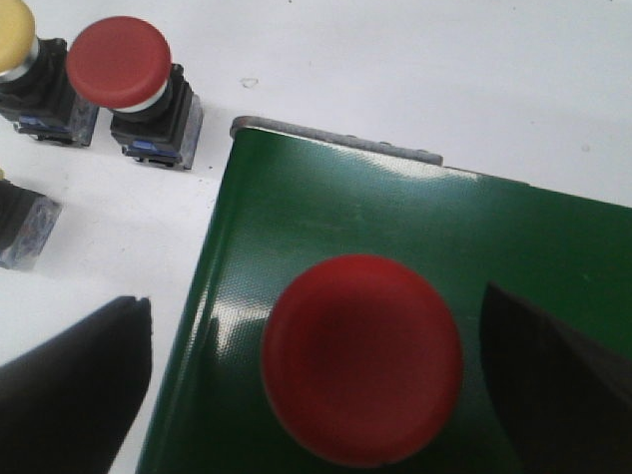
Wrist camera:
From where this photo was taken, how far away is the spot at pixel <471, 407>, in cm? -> It's about 16.6 cm away.
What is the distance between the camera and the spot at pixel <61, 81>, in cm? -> Somewhere near 22.2 cm.
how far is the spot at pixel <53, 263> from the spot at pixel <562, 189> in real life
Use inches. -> They're about 10.2 in apart.
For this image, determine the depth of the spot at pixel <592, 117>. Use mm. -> Its depth is about 264 mm.
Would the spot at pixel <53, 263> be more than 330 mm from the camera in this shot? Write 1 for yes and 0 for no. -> 0
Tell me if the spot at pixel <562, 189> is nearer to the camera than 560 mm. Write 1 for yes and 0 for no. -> 1
